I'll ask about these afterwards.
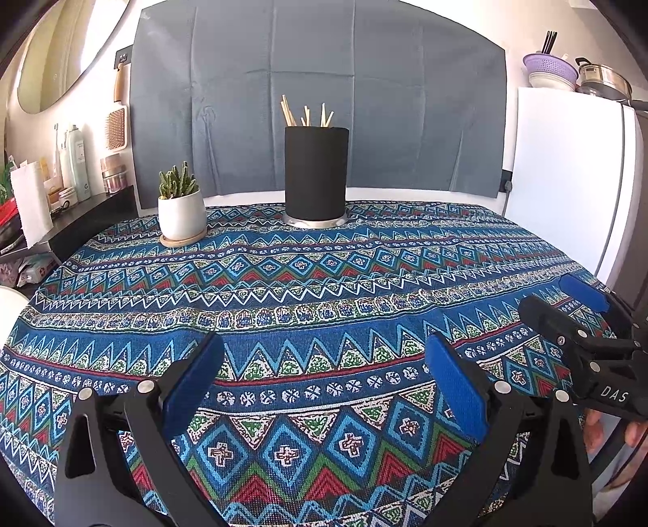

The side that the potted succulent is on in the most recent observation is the left.
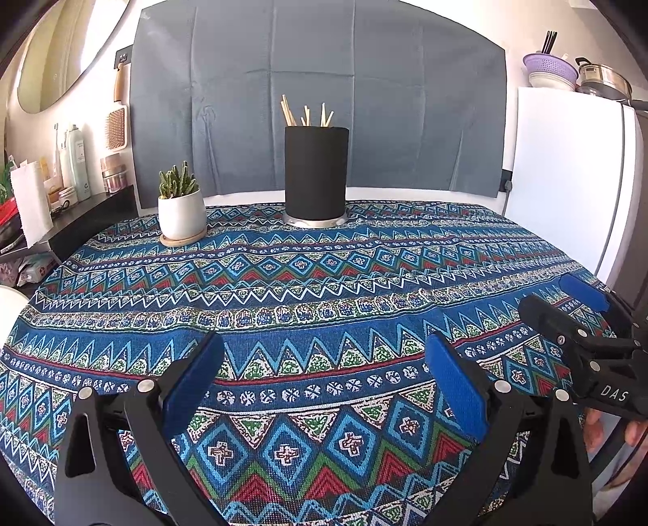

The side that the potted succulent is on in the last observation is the left.
